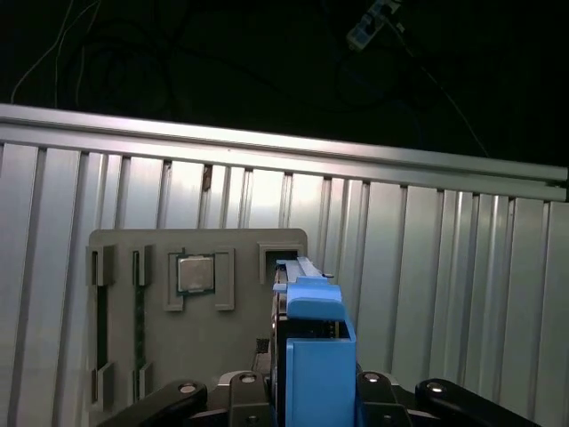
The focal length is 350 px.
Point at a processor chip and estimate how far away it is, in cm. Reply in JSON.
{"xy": [196, 273], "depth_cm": 32.8}
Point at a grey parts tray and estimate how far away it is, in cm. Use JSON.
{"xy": [179, 338], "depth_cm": 33.3}
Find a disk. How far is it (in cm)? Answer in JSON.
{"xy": [311, 351], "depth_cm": 11.0}
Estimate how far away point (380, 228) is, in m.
0.360
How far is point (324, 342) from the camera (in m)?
0.111
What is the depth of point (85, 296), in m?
0.336
